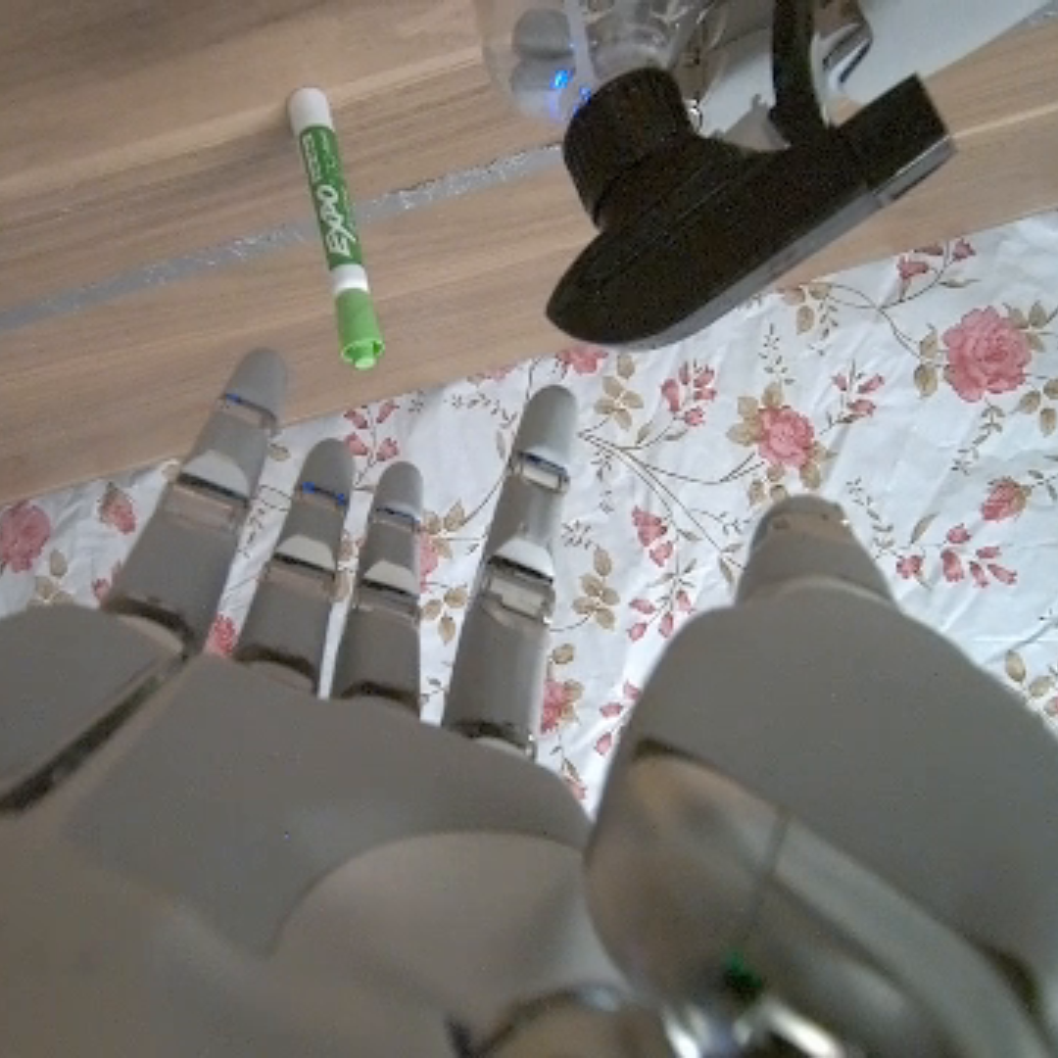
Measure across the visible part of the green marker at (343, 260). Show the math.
Actual size ≈ 12.2 cm
Opposite edges: (305, 88), (367, 367)
Apparent size = sqrt((367 - 305)^2 + (367 - 88)^2) = 286 px
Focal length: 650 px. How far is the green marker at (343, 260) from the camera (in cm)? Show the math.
Depth = focal length * actual size / apparent size = 650 * 12.2 / 286 = 27.7 cm
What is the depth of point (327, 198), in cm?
28.3
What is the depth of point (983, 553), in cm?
60.5
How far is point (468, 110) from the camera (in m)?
0.329
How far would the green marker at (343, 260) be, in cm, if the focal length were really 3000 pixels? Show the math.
Depth = focal length * actual size / apparent size = 3000 * 12.2 / 286 = 128.0 cm
